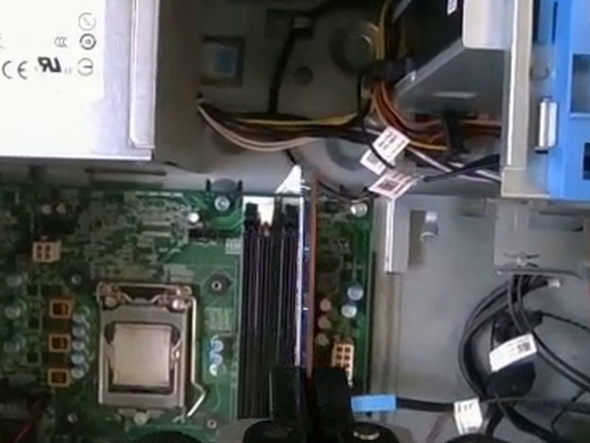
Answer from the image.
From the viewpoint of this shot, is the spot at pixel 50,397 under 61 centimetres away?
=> Yes
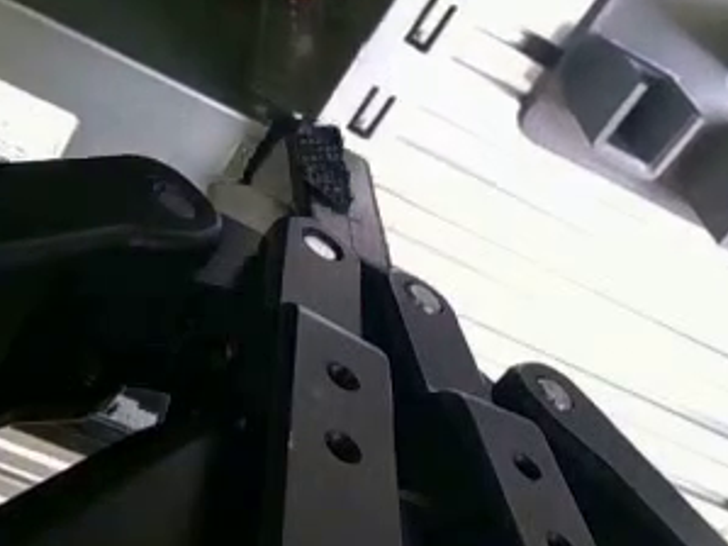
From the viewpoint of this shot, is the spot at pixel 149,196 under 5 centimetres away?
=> No
